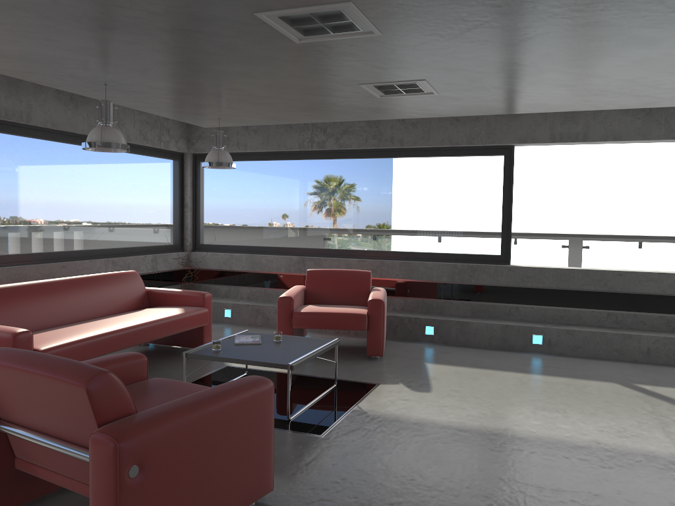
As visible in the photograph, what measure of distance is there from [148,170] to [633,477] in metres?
6.91

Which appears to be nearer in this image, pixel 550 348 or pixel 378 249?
pixel 550 348

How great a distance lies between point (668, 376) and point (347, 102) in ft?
13.7

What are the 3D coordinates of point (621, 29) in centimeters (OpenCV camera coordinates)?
(164, -129, 337)

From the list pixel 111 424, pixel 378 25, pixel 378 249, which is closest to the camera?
pixel 111 424

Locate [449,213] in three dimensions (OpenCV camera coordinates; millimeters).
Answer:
(1470, -522, 7647)

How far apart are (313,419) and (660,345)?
416cm

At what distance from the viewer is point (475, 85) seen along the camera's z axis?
4.85 m

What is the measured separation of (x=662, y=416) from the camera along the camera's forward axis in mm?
4625

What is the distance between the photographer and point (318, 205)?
8297 mm

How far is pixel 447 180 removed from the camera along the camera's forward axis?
764cm

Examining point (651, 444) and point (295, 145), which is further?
point (295, 145)

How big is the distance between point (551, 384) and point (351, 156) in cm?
404

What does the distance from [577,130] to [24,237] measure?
250 inches

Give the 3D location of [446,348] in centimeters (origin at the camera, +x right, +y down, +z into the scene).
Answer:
(129, 113, 691)

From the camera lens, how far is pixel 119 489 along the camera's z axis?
7.53 ft

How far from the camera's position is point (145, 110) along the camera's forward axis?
626 centimetres

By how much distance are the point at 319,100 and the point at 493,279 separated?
3272mm

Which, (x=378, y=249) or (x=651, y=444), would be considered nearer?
(x=651, y=444)

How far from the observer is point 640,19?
3193 millimetres

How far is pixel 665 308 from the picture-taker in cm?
665

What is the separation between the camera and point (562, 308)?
7.04m

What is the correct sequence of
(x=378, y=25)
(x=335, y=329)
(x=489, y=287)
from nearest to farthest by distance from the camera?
(x=378, y=25) → (x=335, y=329) → (x=489, y=287)
